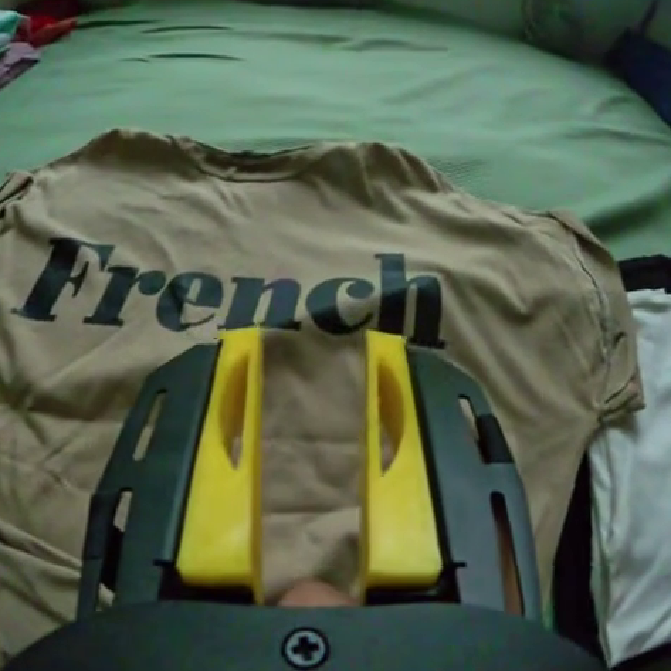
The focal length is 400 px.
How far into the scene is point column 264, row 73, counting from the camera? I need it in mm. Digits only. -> 589
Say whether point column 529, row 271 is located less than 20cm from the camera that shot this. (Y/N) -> N
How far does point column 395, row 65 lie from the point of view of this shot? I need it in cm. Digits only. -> 68.4
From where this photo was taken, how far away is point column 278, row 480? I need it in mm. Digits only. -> 260
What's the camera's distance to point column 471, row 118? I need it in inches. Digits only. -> 22.4
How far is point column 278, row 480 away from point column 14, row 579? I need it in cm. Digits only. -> 21.0
